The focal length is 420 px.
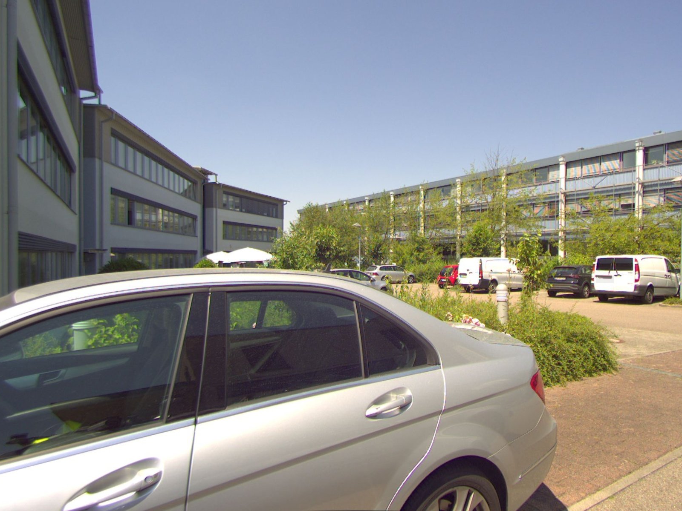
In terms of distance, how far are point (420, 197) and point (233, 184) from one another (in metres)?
21.9

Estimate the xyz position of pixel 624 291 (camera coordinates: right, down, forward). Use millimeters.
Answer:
(11129, 1358, 15964)

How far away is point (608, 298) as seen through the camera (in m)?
16.8

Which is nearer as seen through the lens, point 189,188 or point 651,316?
point 651,316

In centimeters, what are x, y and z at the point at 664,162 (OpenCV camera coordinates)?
(2306, -642, 2887)

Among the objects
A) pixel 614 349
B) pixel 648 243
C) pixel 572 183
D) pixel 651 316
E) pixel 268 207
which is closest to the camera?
pixel 614 349

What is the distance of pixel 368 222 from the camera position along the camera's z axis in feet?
146

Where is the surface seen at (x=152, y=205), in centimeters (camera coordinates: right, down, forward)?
(-1349, -346, 3090)

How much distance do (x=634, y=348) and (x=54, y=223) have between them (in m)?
14.6

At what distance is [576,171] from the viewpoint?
34477mm

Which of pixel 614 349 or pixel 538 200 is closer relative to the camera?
pixel 614 349

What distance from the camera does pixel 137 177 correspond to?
27.7 metres

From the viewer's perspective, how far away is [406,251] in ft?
139

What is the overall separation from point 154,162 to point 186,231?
886cm

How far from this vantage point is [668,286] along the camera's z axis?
17230 mm

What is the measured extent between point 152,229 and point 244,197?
21.6 meters

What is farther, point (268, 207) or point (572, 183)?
point (268, 207)

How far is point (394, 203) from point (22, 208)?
39823 mm

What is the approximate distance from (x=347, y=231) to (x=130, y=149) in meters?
27.4

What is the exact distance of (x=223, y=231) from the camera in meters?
47.6

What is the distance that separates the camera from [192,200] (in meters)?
40.2

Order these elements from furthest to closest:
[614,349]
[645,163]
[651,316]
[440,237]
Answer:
[440,237] > [645,163] > [651,316] > [614,349]

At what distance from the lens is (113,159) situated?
2482 cm
